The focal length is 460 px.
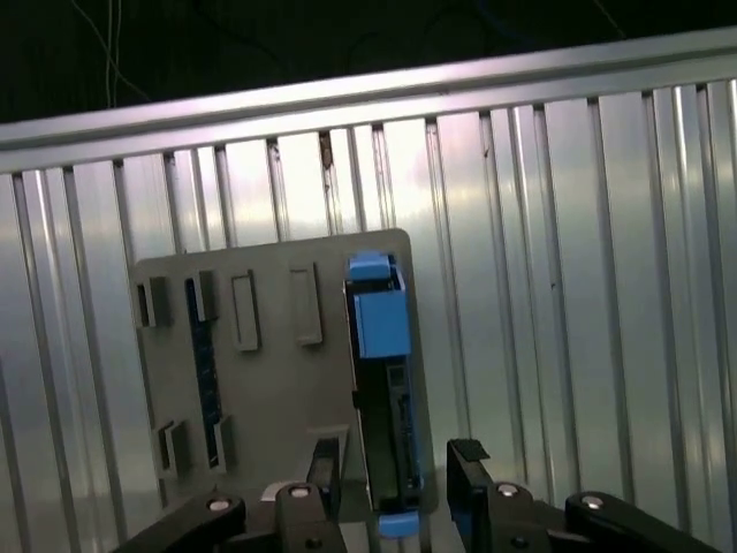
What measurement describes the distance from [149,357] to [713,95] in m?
0.464

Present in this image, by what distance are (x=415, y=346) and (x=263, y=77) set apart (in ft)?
3.352

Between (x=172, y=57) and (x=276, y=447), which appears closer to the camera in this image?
(x=276, y=447)

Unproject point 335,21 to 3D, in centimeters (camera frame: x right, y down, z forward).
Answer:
(-7.5, -64.8, 112.9)

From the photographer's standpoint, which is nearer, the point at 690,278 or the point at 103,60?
the point at 690,278

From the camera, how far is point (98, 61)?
116.7cm

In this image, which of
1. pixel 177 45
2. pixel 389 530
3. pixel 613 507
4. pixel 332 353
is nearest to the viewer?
pixel 613 507

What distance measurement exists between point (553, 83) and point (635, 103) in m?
0.063

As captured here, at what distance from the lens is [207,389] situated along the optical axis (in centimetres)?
32.8

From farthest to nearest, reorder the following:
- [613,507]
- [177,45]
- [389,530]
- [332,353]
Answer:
[177,45]
[332,353]
[389,530]
[613,507]

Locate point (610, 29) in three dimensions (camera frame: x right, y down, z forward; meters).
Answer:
(0.608, -0.626, 1.120)

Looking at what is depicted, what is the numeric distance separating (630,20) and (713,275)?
3.557 ft

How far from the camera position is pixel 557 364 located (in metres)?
0.346

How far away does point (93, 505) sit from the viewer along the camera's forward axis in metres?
0.362

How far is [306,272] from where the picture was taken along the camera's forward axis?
330mm

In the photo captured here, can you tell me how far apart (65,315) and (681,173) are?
19.00 inches

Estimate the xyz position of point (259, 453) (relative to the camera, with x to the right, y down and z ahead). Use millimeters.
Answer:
(-81, 130, 346)

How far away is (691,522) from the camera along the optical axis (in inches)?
13.69

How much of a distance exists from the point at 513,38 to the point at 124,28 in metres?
0.984

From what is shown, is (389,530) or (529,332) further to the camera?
(529,332)

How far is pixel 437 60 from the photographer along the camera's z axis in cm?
112.7

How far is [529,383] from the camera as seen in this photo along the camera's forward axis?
1.138 ft

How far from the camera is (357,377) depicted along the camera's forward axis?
0.627 ft
